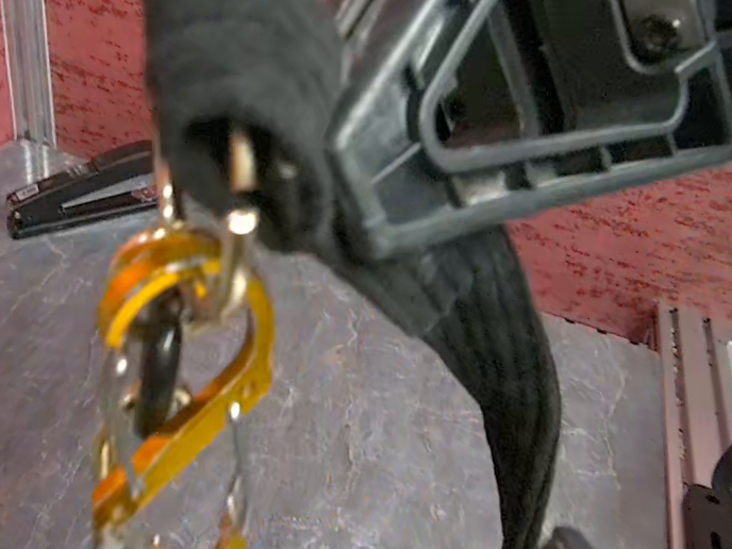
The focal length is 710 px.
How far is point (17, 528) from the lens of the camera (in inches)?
17.90

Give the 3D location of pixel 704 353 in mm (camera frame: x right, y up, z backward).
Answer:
(303, -61, -674)

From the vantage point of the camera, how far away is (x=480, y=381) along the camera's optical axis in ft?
0.453

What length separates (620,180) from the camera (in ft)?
0.348

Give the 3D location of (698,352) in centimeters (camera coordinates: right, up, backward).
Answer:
(29.7, -6.0, -67.3)

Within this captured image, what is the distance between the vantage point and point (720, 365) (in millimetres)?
663

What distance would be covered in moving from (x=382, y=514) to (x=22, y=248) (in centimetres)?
39.8

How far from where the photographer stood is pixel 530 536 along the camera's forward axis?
0.167 metres

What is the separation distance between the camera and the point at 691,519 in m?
0.520

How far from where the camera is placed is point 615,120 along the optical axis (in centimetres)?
11.4

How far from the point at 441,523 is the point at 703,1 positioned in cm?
43.7

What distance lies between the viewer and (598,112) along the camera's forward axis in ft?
0.383

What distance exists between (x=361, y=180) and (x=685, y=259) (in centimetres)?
68.4

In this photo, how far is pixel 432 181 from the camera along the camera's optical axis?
8.5 cm

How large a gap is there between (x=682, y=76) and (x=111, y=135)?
81.9cm

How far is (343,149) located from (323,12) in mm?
13

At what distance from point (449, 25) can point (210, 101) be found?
40 millimetres

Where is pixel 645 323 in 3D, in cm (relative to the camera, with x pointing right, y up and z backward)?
(27.5, -4.0, -73.7)
